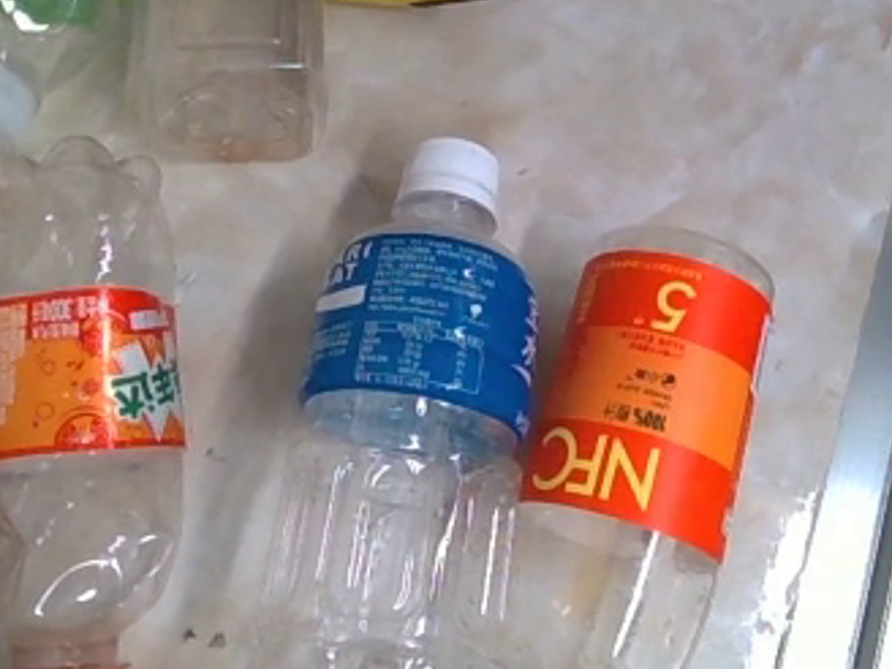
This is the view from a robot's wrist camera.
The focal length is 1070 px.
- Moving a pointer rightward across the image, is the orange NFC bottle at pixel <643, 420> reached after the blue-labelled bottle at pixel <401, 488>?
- yes
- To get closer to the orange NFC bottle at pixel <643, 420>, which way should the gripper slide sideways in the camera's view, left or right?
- right
